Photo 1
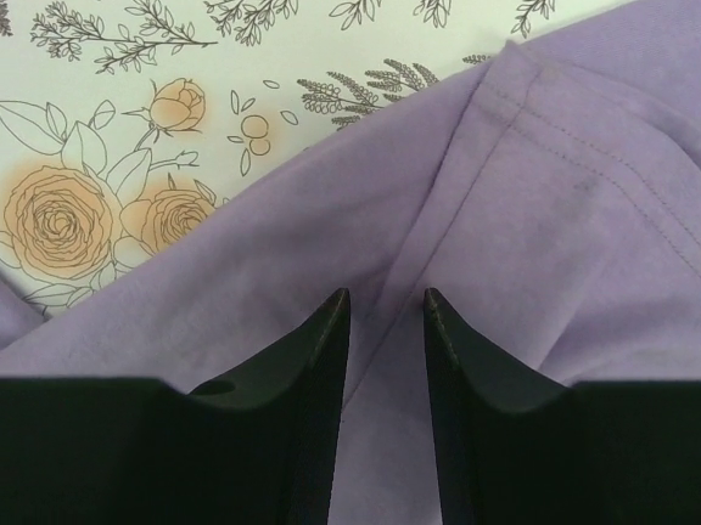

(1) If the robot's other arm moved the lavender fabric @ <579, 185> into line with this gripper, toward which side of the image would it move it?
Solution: Left.
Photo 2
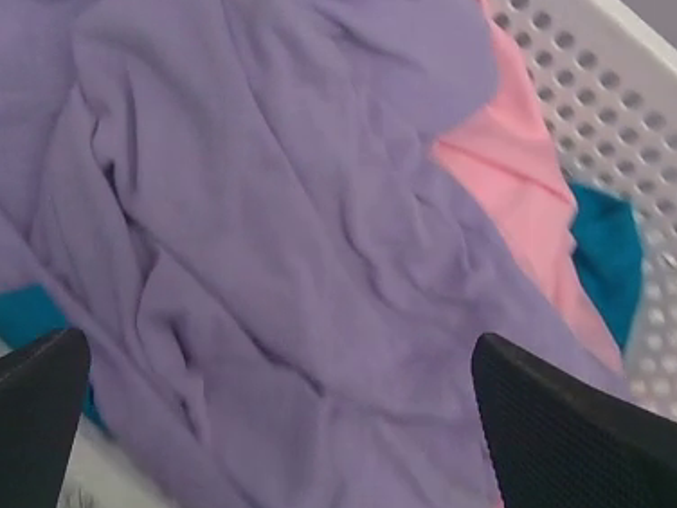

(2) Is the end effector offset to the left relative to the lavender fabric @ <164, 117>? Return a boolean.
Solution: False
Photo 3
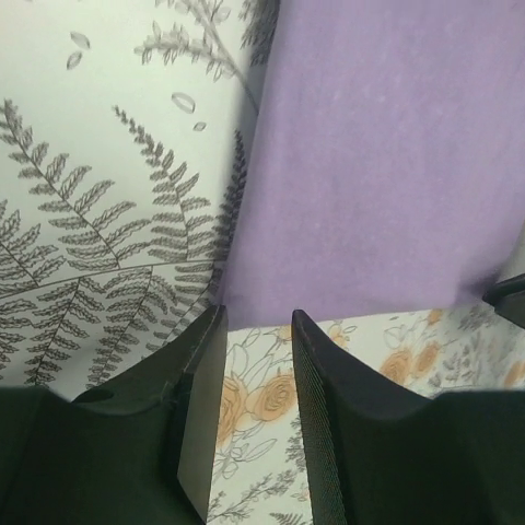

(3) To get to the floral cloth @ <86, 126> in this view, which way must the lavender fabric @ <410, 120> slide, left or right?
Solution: Left.
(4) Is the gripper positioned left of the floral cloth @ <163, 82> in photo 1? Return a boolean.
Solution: False
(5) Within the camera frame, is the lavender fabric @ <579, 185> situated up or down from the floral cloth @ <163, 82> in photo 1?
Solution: Down.
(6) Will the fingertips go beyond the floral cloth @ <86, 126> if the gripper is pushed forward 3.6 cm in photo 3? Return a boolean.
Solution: True
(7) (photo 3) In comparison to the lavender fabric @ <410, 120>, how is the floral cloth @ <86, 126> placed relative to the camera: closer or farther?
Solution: Closer.
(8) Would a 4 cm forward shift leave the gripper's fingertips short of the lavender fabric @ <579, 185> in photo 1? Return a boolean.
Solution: False
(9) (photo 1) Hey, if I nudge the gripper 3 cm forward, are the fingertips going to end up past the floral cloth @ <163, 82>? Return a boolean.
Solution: False
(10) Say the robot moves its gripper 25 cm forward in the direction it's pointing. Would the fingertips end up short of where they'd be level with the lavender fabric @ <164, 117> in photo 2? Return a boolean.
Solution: False
